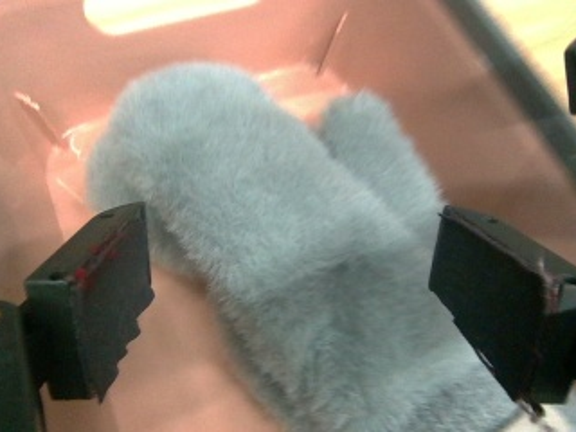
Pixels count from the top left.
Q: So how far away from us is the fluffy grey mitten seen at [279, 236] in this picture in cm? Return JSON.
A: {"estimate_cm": 12.3}
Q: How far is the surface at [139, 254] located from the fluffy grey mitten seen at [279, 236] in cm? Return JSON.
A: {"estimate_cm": 4.8}
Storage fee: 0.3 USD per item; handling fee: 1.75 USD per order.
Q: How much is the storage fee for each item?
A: 0.3 USD per item
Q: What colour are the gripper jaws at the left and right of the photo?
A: The gripper jaws are black.
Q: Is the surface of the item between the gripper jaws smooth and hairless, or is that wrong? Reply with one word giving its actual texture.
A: Fluffy
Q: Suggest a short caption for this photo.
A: Robot gripper above a fuzzy mitten
